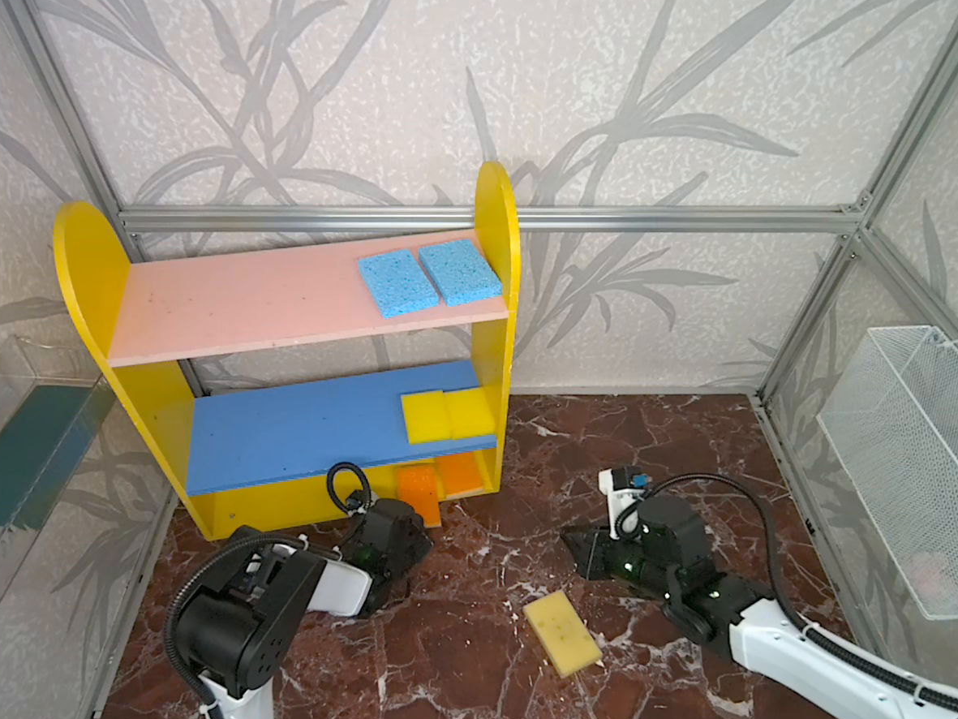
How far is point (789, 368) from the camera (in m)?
1.199
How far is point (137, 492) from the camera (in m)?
1.061
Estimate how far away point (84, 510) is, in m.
0.915
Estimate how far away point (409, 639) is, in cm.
90.8
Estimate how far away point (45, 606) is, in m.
0.830
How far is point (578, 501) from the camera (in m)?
1.074
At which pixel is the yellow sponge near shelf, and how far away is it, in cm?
(470, 416), 97.3 cm
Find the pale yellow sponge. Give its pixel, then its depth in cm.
(558, 626), 89.9 cm
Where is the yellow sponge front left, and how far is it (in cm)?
(427, 417), 96.9 cm
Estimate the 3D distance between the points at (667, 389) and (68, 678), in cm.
118.5
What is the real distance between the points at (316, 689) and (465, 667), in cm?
21.7
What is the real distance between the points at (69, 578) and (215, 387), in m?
0.505
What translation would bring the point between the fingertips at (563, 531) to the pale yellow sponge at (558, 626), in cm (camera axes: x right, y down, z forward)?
0.2, 15.0, 5.4
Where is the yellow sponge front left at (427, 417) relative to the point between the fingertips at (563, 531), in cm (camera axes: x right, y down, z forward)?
-19.8, -16.7, 12.4
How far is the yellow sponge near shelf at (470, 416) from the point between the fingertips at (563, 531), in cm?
24.8
